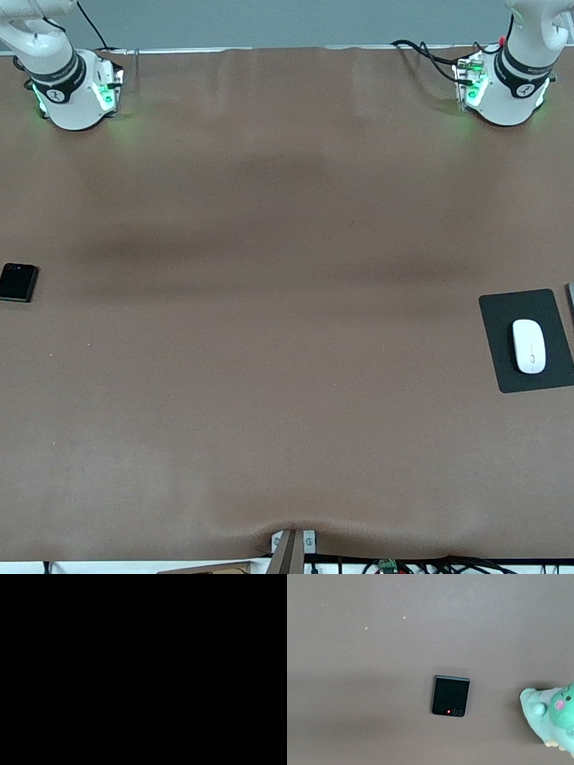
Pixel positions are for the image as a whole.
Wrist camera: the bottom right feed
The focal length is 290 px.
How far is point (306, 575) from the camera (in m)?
0.566
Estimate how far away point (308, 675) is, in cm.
60.7
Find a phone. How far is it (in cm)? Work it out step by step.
Position in the image: (451, 695)
Endpoints: (448, 715), (452, 677)
Size in the image = sqrt((452 - 448)^2 + (715 - 677)^2) = 38 px
True size: about 8.2 cm
Distance = focal length * true size / size in the image = 290 * 8.2 / 38 = 62.6 cm
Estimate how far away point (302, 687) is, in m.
0.613
